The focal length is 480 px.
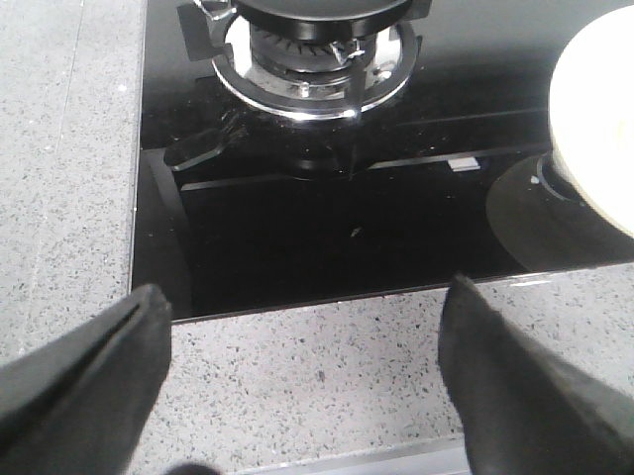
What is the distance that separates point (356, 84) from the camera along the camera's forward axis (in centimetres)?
37.1

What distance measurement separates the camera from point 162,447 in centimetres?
25.4

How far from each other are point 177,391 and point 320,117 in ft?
0.728

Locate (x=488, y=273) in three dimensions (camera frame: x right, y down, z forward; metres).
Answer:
(0.110, 0.037, 0.313)

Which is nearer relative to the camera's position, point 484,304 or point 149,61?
point 484,304

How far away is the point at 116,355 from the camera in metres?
0.083

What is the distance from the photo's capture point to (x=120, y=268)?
0.314 meters

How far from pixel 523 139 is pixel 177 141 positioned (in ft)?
0.877

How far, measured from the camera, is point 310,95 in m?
0.387

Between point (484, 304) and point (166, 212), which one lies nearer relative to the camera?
point (484, 304)

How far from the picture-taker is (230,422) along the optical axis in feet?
0.860

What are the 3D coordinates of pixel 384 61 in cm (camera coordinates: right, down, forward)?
(5.8, -13.2, 42.0)

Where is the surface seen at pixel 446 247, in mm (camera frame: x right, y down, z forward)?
(86, 22, 324)

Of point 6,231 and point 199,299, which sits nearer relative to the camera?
point 199,299

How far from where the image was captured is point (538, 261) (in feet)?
1.044

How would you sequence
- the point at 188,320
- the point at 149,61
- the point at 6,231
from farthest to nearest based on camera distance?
1. the point at 149,61
2. the point at 6,231
3. the point at 188,320

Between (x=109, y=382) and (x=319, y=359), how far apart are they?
0.691 feet

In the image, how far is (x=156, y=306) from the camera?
9.9 cm

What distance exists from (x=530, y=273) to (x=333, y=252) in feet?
0.418

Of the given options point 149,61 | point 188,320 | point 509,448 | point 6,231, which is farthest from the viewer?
point 149,61

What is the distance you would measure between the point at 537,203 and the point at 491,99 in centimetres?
10.7

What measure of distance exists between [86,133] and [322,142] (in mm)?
183

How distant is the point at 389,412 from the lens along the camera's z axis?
10.48 inches
